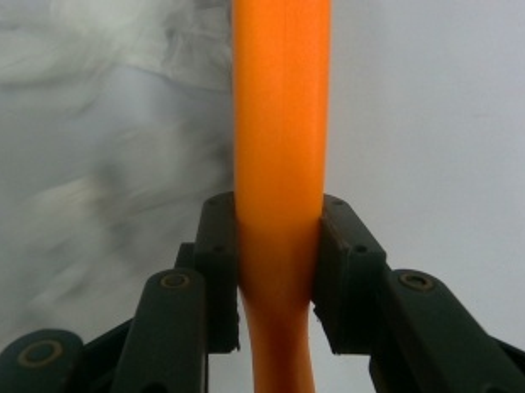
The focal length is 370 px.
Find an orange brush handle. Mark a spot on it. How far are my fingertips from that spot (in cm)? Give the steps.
Where the fingertips would meet: pixel (269, 224), depth ≈ 11.2 cm
Orange brush handle: pixel (281, 27), depth ≈ 7.9 cm
Ahead = object depth - fingertip depth = 7.9 - 11.2 = -3.3 cm
Right of the fingertips ≈ 0.0 cm
Down from the fingertips ≈ -4.4 cm
Distance = sqrt(ahead^2 + right^2 + down^2) = sqrt((-3.3)^2 + 0.0^2 + (-4.4)^2) = 5.5 cm
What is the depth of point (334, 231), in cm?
8.4
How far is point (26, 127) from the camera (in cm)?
13.9
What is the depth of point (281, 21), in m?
0.078
